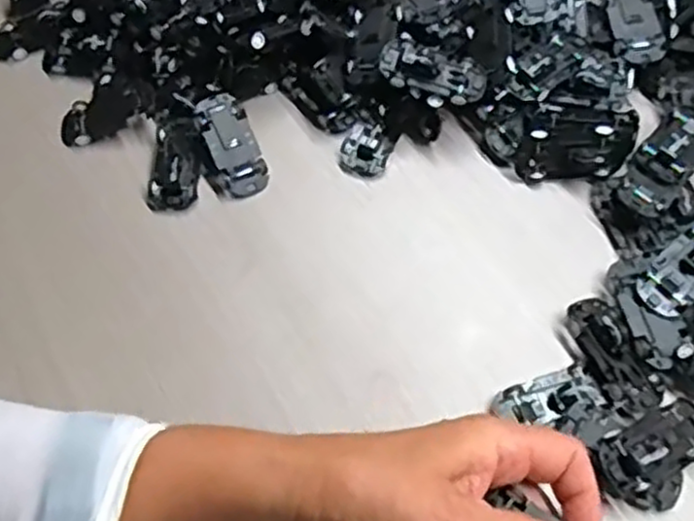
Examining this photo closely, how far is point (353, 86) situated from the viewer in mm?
463

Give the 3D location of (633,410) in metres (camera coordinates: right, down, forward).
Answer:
(0.145, 0.076, 0.384)

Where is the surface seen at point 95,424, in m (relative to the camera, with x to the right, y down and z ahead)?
(-0.110, 0.071, 0.317)

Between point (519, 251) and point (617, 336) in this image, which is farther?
point (519, 251)

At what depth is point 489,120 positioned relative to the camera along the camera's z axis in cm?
46.2

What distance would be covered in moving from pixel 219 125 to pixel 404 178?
0.394 feet

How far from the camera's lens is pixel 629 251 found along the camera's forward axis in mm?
434

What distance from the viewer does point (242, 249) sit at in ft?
1.419

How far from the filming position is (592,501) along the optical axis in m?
0.317

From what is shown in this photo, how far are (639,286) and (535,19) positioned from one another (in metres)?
0.182

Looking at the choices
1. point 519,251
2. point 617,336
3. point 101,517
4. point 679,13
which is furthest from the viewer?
point 679,13

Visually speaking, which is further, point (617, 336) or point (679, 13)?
point (679, 13)

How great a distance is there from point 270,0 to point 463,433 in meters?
0.306

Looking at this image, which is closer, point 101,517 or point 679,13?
point 101,517

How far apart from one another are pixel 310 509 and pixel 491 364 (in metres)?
0.157

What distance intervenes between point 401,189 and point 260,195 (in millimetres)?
88

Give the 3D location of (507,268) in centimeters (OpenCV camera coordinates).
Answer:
(9.3, 0.4, 43.5)

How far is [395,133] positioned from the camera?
46.3 cm

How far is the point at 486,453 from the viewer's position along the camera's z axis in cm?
30.5

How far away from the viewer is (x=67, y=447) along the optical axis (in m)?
0.310

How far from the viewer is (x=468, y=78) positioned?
452mm

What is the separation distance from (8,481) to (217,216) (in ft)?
0.636

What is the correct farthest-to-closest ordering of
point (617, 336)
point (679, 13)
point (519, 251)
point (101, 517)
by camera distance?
point (679, 13) > point (519, 251) > point (617, 336) > point (101, 517)
